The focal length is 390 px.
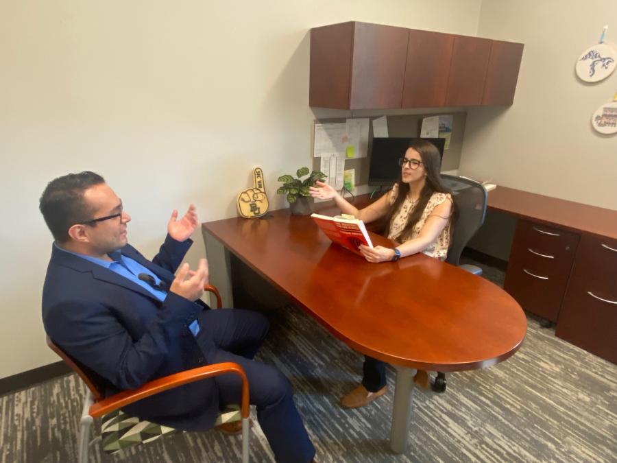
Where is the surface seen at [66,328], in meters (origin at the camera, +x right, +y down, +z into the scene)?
(-0.69, 0.27, 1.10)

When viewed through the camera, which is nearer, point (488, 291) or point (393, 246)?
point (488, 291)

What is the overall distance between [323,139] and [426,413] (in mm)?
1737

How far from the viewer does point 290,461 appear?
143cm

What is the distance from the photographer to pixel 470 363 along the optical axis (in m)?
1.10

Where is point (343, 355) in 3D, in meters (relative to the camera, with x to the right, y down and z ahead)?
(0.21, 0.74, 2.30)

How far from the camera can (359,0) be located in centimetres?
247

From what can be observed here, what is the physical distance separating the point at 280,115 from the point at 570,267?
2.01 metres

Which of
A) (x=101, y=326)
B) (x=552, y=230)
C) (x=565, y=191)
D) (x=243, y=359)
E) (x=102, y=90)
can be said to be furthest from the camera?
(x=565, y=191)

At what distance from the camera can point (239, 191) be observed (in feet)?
7.79

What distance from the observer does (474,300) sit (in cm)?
142

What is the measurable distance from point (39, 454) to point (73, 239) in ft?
3.74

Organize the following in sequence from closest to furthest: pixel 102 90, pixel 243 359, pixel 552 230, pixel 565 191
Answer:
pixel 243 359
pixel 102 90
pixel 552 230
pixel 565 191

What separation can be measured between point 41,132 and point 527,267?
2907 mm

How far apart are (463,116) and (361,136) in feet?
4.03

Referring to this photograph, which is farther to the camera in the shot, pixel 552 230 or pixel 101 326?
pixel 552 230

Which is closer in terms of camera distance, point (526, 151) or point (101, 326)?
point (101, 326)

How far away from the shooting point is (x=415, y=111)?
3027 mm

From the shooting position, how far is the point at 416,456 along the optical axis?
1672 mm

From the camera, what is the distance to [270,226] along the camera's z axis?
2.24 meters

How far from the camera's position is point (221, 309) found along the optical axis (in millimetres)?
1786

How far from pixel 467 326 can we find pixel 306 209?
4.48 feet

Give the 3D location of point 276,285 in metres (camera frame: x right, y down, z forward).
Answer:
(-0.13, 0.22, 1.57)
